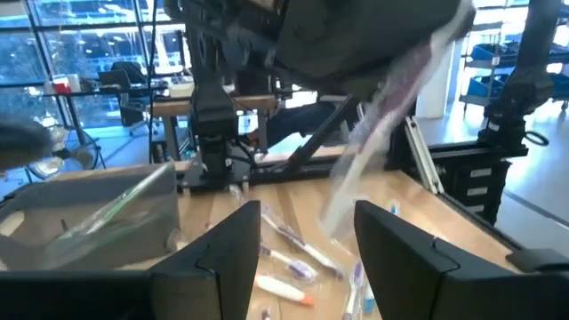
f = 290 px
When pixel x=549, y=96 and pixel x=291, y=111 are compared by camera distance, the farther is pixel x=291, y=111.
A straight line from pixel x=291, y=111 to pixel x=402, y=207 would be 179.4 centimeters long.
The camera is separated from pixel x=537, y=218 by 182.4 centimeters.
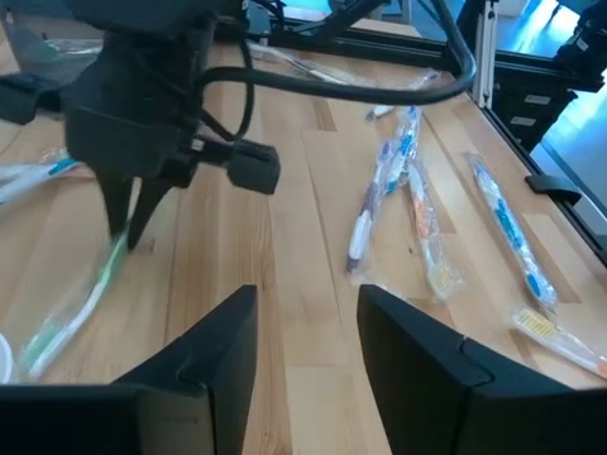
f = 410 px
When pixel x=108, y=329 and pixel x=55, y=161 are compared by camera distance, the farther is pixel x=55, y=161.
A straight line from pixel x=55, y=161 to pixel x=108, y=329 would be 18.0 centimeters long.
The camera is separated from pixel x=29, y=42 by 34.8 centimeters.
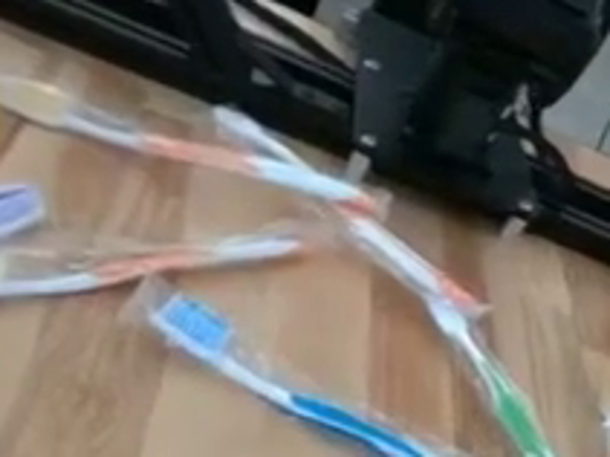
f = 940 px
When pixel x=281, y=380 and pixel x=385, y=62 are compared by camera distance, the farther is pixel x=385, y=62.
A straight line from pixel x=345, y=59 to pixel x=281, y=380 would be 33.1 centimeters long.
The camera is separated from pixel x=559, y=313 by 54.3 centimeters.
